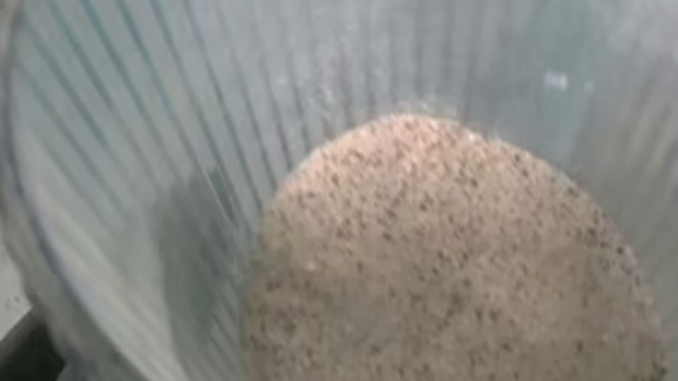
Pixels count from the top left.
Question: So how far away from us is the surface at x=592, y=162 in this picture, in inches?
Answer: 6.6 inches.

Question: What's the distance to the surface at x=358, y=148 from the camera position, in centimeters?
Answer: 17.7 centimeters.

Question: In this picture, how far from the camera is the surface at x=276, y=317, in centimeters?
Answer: 15.9 centimeters.

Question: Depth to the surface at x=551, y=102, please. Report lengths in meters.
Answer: 0.166 meters.

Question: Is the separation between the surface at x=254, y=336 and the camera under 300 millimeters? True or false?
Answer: True.

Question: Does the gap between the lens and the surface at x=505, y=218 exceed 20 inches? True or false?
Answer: False.

